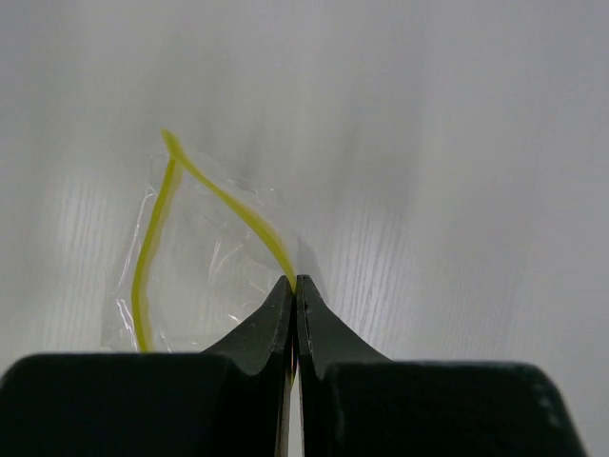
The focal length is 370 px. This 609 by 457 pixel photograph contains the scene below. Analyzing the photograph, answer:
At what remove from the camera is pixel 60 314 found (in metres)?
0.252

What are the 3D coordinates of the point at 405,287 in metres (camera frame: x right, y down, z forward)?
(0.072, 0.039, 0.263)

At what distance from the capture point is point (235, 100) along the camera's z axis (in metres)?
0.251

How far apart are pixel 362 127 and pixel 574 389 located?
9.83 inches

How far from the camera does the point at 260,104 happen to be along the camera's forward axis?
25.2 centimetres

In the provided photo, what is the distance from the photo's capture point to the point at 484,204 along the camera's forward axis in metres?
0.263

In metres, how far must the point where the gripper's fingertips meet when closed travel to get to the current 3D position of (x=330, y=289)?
0.115

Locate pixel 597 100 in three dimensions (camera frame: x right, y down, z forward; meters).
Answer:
(0.210, -0.094, 0.264)

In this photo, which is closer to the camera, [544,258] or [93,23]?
[93,23]

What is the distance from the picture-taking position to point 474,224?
10.39 inches

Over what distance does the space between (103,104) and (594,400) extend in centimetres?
41.0

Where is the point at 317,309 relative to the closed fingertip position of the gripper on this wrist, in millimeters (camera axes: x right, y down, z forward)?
(7, 2, -44)

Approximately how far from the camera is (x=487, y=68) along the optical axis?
25.9 centimetres

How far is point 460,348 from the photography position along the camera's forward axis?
268 millimetres

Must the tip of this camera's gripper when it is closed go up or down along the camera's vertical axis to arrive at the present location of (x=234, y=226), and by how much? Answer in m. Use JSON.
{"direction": "up", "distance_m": 0.024}

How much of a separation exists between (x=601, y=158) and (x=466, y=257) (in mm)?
123

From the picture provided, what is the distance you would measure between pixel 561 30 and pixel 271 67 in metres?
0.207

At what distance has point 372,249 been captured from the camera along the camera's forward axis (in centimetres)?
26.1

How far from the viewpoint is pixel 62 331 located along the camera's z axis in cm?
25.2

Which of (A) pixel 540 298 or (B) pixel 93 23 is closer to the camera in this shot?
(B) pixel 93 23

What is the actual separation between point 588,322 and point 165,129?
33.3cm

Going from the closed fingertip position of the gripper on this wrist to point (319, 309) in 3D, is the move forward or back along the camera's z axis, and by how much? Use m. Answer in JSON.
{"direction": "back", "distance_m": 0.044}

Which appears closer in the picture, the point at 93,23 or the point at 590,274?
the point at 93,23

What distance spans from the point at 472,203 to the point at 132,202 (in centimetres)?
23.5

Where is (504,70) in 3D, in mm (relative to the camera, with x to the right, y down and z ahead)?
(141, -113, 260)
